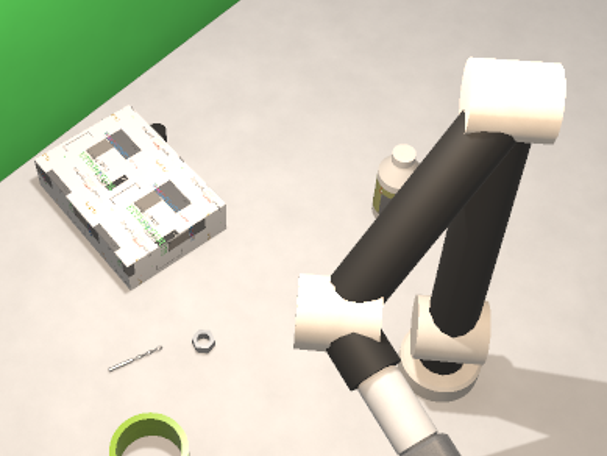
Q: Would you say the box at column 131, row 195 sits under 3 metres away from the camera? Write 1 for yes and 0 for no.
A: 1
Q: Would you say the surface at column 350, row 325 sits under 0.5 metres away from the camera? Write 1 for yes and 0 for no.
A: 0
Q: Would you say the surface at column 124, row 77 sits under 1 metre away from the camera? Write 1 for yes and 0 for no.
A: 0
Q: Would you say the surface at column 412, row 161 sits under 3 metres away from the camera? Write 1 for yes and 0 for no.
A: 1
